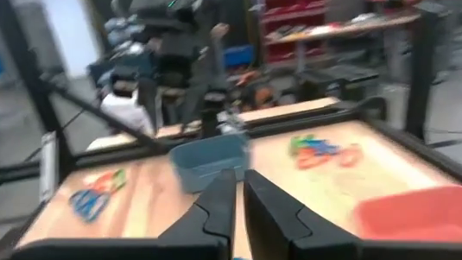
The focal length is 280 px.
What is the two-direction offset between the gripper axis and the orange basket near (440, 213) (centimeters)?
27.7 cm to the right; 16.6 cm down
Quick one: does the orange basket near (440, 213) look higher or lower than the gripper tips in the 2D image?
lower
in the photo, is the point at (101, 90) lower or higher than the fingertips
higher
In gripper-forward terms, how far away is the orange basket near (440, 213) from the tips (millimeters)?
198 mm
